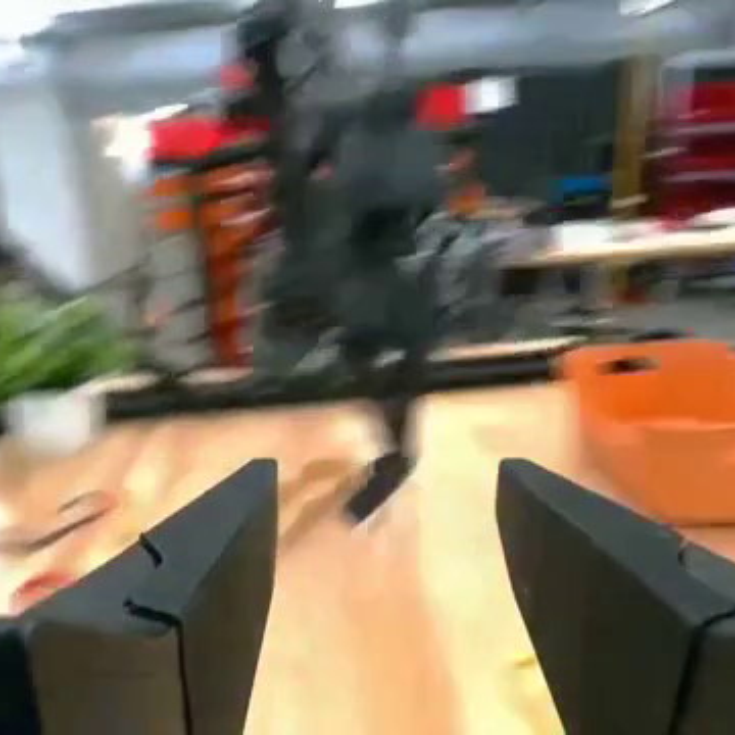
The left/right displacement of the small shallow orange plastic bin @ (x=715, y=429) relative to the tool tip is 9.2 in to the right.
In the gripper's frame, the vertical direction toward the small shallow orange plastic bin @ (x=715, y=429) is down.
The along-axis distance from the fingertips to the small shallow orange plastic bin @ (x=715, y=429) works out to 10.8 in.
